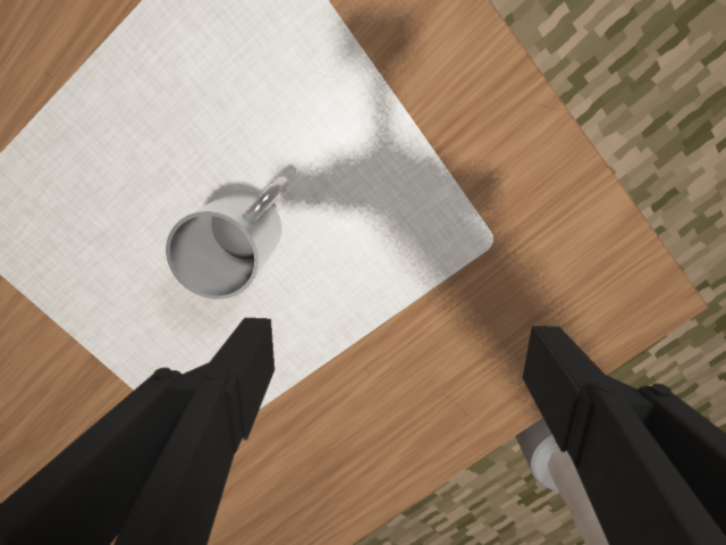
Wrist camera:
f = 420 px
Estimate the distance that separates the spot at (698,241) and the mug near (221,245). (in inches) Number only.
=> 47.4
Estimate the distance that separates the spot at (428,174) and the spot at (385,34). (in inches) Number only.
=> 4.6
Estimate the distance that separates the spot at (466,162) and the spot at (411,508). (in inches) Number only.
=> 53.3
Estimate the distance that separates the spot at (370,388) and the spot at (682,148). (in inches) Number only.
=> 40.1
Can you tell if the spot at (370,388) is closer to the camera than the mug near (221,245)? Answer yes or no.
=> No
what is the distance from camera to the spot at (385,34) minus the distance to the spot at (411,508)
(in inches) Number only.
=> -41.8
